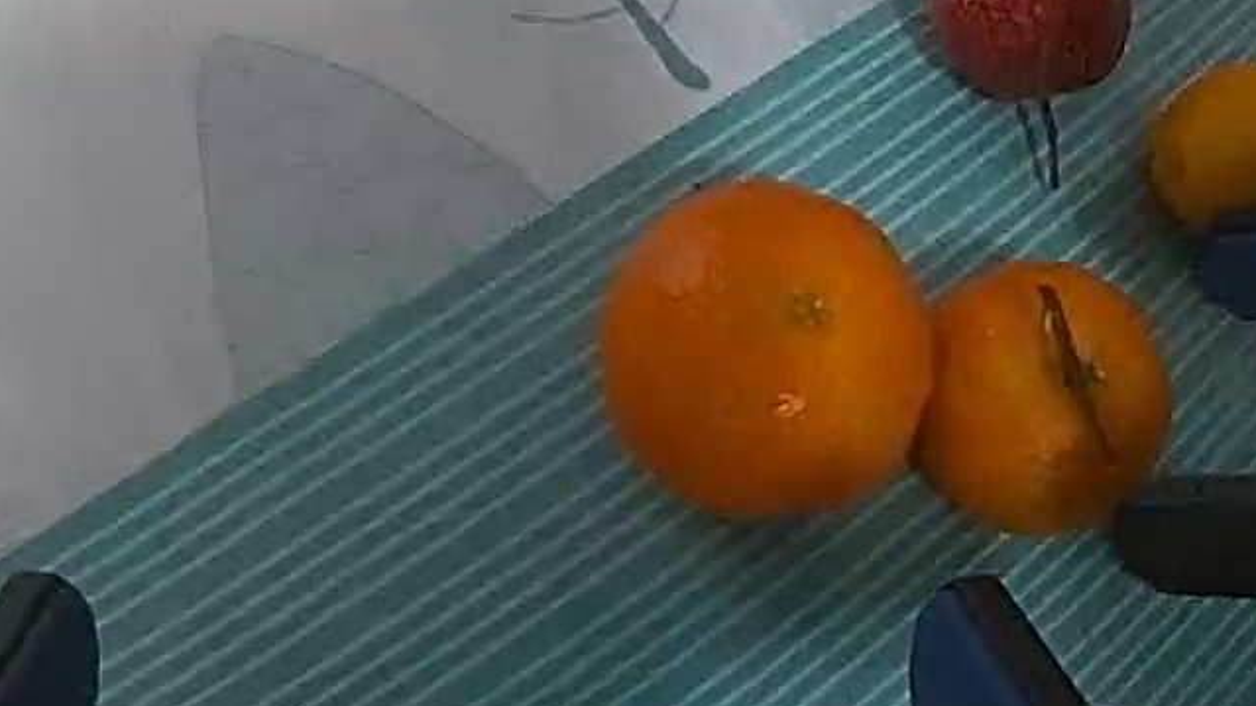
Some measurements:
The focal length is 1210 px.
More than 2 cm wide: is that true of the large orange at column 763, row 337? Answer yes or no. yes
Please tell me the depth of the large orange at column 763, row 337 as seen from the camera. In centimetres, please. 15 cm
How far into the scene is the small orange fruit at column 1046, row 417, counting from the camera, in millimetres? 147 mm
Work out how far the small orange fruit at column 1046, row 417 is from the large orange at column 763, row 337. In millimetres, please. 42 mm
